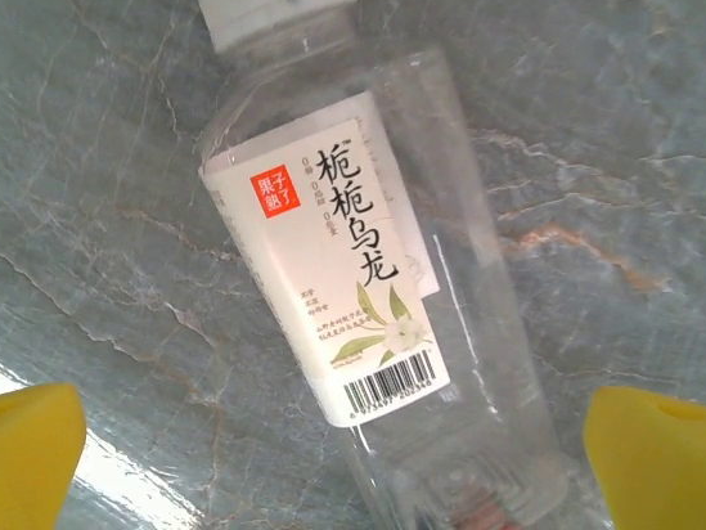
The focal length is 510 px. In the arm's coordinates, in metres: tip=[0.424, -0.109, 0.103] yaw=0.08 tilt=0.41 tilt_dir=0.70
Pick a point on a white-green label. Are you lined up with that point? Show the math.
White-green label: pixel (346, 274)
Where the gripper would land: (282, 324)
Error right in the picture ≈ 0.016 m
Error up in the picture ≈ 0.013 m
Picture right, in the arm's axes = (cos(yaw), sin(yaw)) = (cos(0.08), sin(0.08)) = (0.997, 0.080)
Picture up, in the arm's axes = (-sin(yaw), cos(yaw)) = (-0.080, 0.997)
Move = error right × picture right + error up × picture up = 0.016 × (0.997, 0.080) + 0.013 × (-0.080, 0.997) = (0.015, 0.014) m
Goal = tip + move = (0.424, -0.109) + (0.015, 0.014) = (0.439, -0.095) m
Length of the move = √(0.015² + 0.014²) = 0.021 m
Lined up (within 0.02 m)? 0.021 ≥ 0.02, so no
